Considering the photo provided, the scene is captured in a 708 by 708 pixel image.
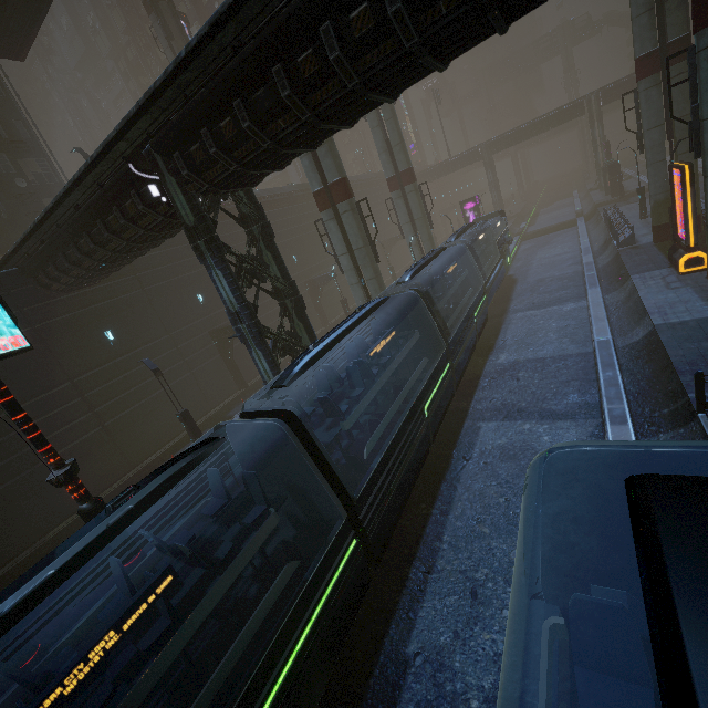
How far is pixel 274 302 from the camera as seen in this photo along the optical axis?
31.2m

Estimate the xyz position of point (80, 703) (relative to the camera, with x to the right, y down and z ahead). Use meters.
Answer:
(-3.45, 4.39, 4.46)

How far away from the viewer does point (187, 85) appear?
8.62 m

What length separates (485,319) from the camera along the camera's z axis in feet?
66.9

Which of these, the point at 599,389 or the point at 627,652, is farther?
the point at 599,389

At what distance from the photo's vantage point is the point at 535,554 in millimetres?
8711

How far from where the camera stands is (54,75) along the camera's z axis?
61969 mm

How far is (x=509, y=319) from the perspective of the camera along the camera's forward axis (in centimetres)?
2283

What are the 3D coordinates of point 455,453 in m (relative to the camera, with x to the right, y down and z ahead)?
(3.76, 3.68, 13.16)

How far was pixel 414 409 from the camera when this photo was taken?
1121 cm

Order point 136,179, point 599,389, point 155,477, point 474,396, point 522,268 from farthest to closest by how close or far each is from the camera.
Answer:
1. point 522,268
2. point 474,396
3. point 599,389
4. point 136,179
5. point 155,477

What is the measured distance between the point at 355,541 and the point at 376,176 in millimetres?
53624

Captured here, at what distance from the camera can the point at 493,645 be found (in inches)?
289

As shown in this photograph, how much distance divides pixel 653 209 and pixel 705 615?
27378mm

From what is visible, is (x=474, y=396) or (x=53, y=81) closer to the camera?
(x=474, y=396)

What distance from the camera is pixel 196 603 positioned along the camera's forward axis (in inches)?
221

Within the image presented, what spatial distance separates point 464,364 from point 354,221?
961cm

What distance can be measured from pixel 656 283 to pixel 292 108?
60.7ft

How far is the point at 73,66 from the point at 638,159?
10214 cm

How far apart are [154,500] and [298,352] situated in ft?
28.2

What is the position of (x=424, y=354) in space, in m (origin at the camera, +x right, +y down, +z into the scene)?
(2.89, 0.02, 14.55)

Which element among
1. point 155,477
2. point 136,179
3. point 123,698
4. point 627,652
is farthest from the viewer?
point 136,179

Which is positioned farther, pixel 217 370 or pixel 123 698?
pixel 217 370
